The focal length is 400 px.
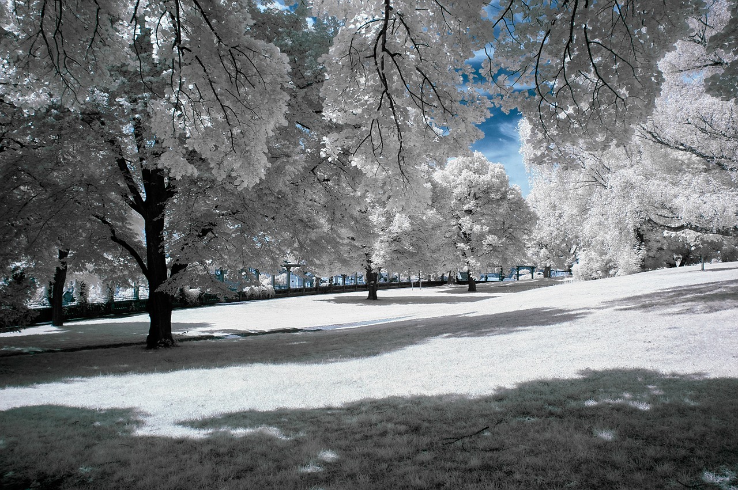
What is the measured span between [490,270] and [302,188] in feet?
133

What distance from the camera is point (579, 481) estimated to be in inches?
126

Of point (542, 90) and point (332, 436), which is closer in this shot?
point (332, 436)

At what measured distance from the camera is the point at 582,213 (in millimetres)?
21672

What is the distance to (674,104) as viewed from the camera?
13.5 meters

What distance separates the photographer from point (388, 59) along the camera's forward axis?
20.0 ft

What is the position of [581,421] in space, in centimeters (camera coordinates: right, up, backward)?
(226, -187, -429)

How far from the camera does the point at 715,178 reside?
14109 mm

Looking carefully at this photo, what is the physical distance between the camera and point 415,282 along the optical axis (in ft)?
207

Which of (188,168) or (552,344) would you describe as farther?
(552,344)

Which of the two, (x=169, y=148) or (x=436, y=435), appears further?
(x=169, y=148)

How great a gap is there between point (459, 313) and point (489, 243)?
1898cm

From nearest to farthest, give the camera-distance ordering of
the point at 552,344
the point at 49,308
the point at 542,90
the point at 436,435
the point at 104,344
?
the point at 436,435, the point at 542,90, the point at 552,344, the point at 104,344, the point at 49,308

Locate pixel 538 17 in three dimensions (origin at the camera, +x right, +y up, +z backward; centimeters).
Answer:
(216, 290, -515)

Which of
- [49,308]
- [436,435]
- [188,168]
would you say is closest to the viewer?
[436,435]

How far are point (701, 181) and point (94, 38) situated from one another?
17524mm

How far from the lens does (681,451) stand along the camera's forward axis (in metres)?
3.51

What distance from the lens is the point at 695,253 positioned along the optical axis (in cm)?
3003

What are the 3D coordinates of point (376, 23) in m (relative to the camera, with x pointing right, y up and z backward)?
(0.12, 3.37, -6.14)

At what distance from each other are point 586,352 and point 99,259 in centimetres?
1479

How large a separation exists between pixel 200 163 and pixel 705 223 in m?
17.3

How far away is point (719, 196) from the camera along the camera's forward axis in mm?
12914

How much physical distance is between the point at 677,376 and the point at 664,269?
79.4ft
